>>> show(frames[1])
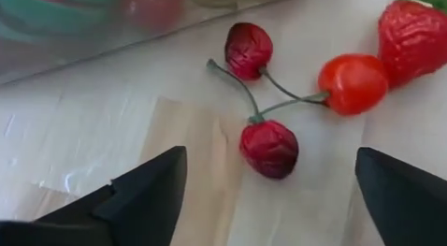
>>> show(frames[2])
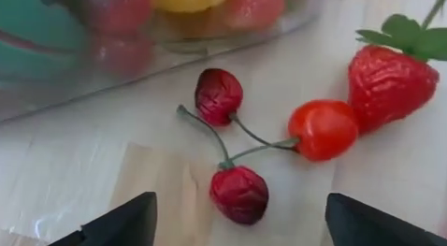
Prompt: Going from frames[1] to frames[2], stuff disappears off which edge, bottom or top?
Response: Bottom

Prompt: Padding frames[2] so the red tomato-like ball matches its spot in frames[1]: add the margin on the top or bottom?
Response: Bottom

